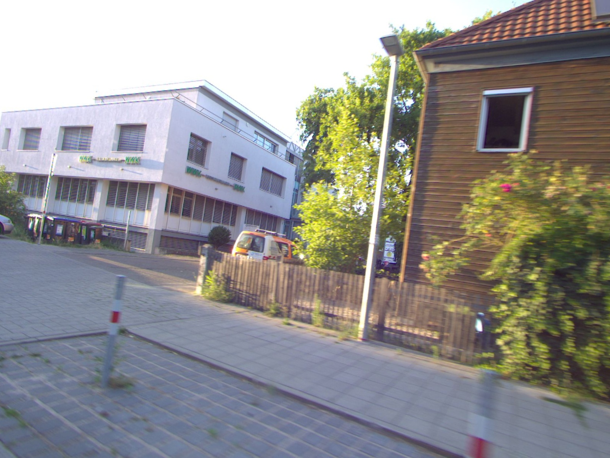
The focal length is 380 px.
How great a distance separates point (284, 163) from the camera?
33308 millimetres

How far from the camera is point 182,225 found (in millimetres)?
24565

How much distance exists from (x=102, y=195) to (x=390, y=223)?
2117cm

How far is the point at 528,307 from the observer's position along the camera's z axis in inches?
199

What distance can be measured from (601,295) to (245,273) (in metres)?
5.82

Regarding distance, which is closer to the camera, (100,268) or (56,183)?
(100,268)

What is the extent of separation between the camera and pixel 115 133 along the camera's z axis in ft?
79.3

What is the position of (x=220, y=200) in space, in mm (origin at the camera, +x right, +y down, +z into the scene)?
(-6138, -1951, 27192)

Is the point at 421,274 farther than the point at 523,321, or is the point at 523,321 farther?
the point at 421,274

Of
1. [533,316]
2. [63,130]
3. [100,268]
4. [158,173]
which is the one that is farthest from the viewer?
[63,130]

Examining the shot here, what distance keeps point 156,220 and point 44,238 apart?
7.67 meters

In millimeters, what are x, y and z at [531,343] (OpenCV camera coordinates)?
(3020, 1468, 5015)

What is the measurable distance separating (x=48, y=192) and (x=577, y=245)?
31897 mm

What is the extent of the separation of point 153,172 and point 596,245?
21.5 meters

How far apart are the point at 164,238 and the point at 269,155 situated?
37.7 ft

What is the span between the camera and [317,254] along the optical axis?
1168 cm

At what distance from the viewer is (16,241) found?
43.8 ft

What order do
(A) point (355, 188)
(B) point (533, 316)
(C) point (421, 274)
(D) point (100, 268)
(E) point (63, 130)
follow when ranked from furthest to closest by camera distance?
(E) point (63, 130)
(D) point (100, 268)
(A) point (355, 188)
(C) point (421, 274)
(B) point (533, 316)

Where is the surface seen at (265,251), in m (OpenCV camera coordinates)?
(-1.48, 0.79, 13.82)

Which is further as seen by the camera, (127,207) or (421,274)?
(127,207)

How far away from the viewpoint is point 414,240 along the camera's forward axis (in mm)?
8610

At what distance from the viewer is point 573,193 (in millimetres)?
5079

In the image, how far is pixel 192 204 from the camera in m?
25.1
